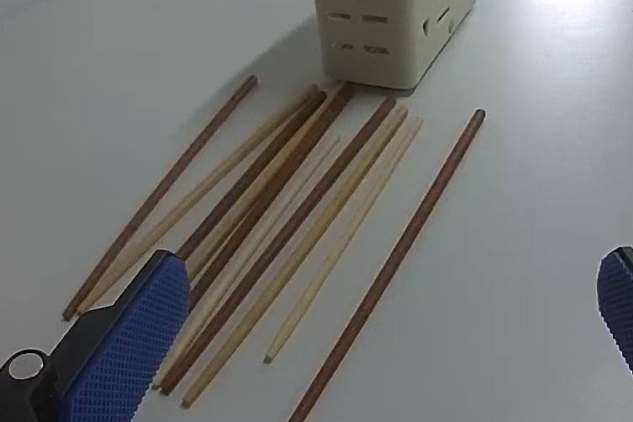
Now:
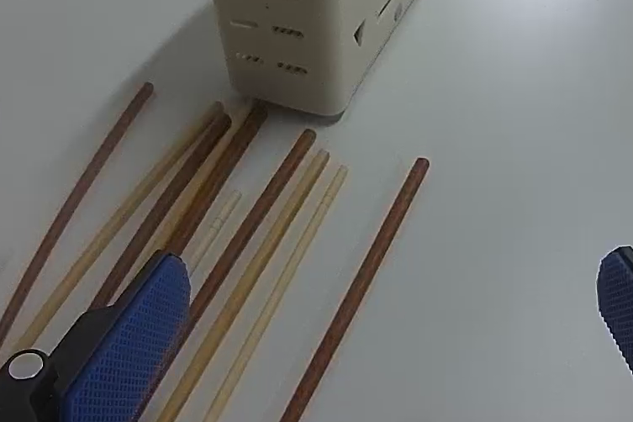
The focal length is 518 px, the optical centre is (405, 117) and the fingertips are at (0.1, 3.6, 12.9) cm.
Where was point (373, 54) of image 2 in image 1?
[434, 53]
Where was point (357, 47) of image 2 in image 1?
[425, 37]
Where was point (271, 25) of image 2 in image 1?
[362, 15]
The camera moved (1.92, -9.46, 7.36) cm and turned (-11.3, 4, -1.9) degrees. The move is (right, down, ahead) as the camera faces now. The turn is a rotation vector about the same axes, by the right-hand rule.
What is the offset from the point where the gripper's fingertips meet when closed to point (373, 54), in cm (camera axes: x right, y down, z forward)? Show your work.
In image 1: (434, 53)
Lens distortion: small
With the camera's turn undone = (434, 53) rotated by (11.3, -4, 1.9) degrees = (402, -54)
Disparity in y = -54 - 54 = -108 px
Pixels from centre = -54 - 117 = -171 px
Depth = (focal length * move down - pixels from centre * move ahead) / disparity = (518 * (-9.46) - (-171) * 7.36) / (-108) = (-4900.28 - (-1258.56)) / (-108) = -3641.72 / (-108) = 33.7 cm
Right of the camera = (x - centre x) * depth / focal length = (373 - 405) * 33.7 / 518 = -2.1 cm
Down from the camera = (y - centre y) * depth / focal length = (54 - 117) * 33.7 / 518 = -4.1 cm
Offset = (right, down, depth) - fingertips = (-2.1, -4.1, 33.7) - (0.1, 3.6, 12.9) = (-2.2, -7.7, 20.8) cm
Would closing now pinch that exact spot? no
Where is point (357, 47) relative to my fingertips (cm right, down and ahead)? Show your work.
In image 1: (425, 37)
Lens distortion: small
With the camera's turn undone = (425, 37) rotated by (11.3, -4, 1.9) degrees = (393, -72)
Disparity in y = -72 - 47 = -119 px
Pixels from centre = -72 - 117 = -189 px
Depth = (focal length * move down - pixels from centre * move ahead) / disparity = (518 * (-9.46) - (-189) * 7.36) / (-119) = (-4900.28 - (-1391.04)) / (-119) = -3509.24 / (-119) = 29.5 cm
Right of the camera = (x - centre x) * depth / focal length = (357 - 405) * 29.5 / 518 = -2.7 cm
Down from the camera = (y - centre y) * depth / focal length = (47 - 117) * 29.5 / 518 = -4.0 cm
Offset = (right, down, depth) - fingertips = (-2.7, -4.0, 29.5) - (0.1, 3.6, 12.9) = (-2.8, -7.6, 16.6) cm
Would closing now pinch that exact spot? no
